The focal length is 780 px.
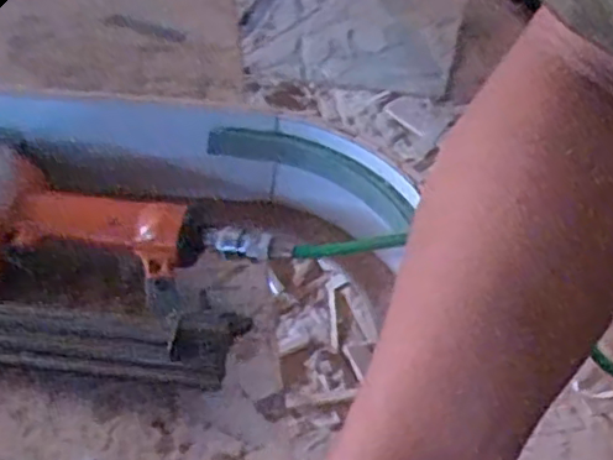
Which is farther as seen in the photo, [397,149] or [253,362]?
[397,149]

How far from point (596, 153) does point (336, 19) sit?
6.301ft

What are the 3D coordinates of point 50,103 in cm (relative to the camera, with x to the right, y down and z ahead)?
(-18.6, -9.2, 55.9)

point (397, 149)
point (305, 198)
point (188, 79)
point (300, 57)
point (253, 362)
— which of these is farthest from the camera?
point (300, 57)

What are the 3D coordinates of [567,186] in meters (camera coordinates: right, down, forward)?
(0.100, -0.017, 0.303)

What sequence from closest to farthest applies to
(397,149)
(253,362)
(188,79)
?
(253,362) → (188,79) → (397,149)

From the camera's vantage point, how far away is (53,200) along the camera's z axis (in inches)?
21.73

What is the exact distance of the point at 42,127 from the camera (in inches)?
22.67

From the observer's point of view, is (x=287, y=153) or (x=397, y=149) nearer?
(x=287, y=153)

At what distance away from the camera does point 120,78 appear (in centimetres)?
76.9

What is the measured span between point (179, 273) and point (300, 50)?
5.196 ft

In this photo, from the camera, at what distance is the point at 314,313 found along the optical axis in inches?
58.04

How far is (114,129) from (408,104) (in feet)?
4.61

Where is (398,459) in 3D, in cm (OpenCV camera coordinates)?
(3.4, 8.4, 28.8)

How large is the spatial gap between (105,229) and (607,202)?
348 millimetres

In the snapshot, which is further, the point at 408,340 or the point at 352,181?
the point at 352,181

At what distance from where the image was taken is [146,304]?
0.50 m

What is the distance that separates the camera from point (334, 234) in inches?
25.27

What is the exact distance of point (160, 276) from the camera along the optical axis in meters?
0.52

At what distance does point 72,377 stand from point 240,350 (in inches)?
4.38

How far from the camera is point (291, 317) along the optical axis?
4.813 ft

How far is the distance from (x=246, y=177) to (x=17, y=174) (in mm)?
171

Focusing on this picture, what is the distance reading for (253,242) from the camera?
20.74 inches
